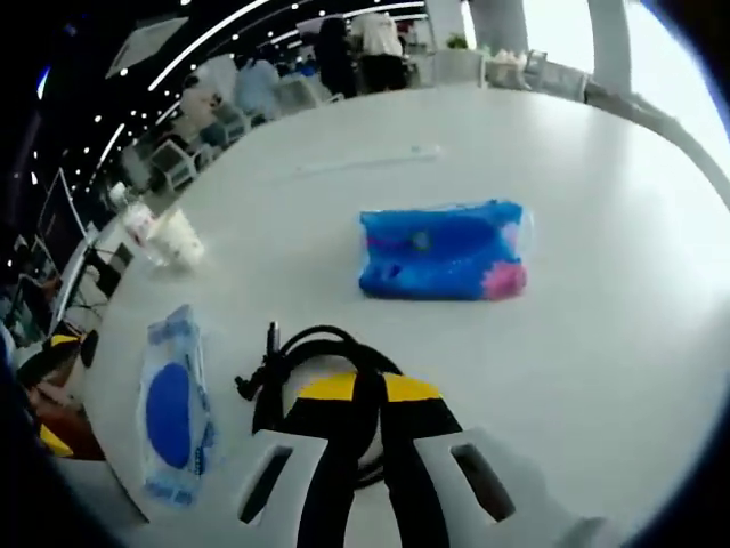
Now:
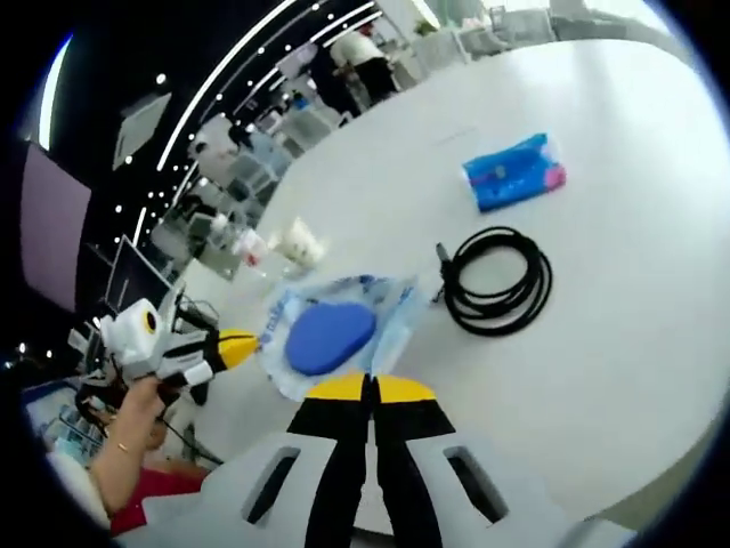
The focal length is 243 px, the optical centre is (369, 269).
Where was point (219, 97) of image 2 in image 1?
[235, 37]
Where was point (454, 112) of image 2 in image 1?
[426, 129]
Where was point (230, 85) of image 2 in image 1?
[250, 29]
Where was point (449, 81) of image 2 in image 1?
[446, 96]
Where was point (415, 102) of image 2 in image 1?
[396, 104]
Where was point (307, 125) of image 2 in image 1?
[301, 92]
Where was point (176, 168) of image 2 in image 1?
[167, 93]
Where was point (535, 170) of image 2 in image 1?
[477, 259]
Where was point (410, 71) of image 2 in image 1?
[422, 75]
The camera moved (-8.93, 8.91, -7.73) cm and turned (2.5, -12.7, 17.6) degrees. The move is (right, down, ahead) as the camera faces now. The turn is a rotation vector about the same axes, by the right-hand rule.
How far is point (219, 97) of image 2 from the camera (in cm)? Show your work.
In image 1: (235, 37)
Lens distortion: too large to triangulate
Estimated depth ≈ 324.9 cm
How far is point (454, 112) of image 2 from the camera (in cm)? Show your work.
In image 1: (426, 129)
Lens distortion: too large to triangulate
Estimated depth ≈ 44.9 cm
